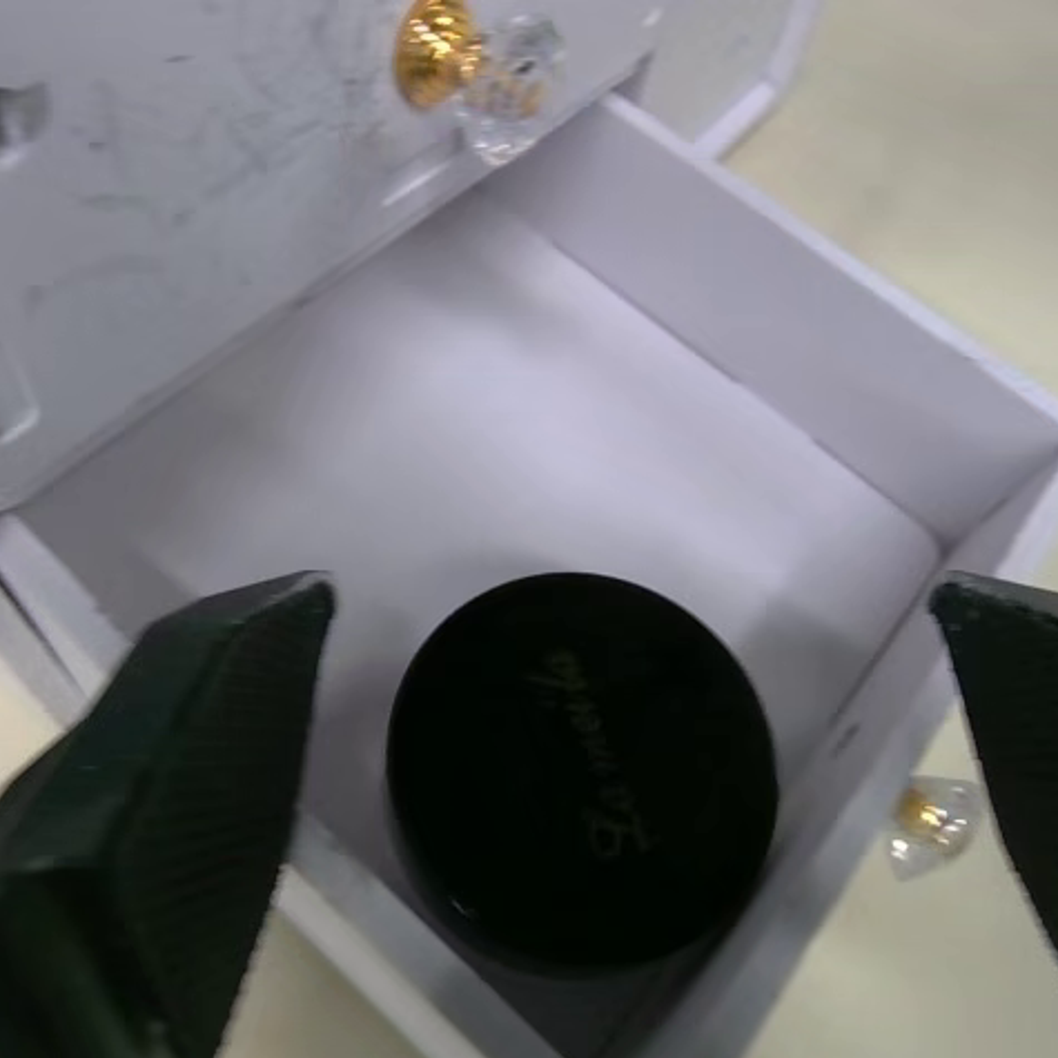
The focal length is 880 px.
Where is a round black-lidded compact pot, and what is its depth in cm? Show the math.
Pixel: (584, 791)
Opposite edges: (556, 575), (605, 966)
Size in the image = √((605 - 556)² + (966 - 575)²) = 394 px
Physical size ≈ 4.5 cm
Distance from the camera = focal length × physical size / size in the image = 880 × 4.5 / 394 = 10.1 cm
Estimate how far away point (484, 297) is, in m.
0.20
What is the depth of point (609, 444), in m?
0.18
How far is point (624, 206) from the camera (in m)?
0.18
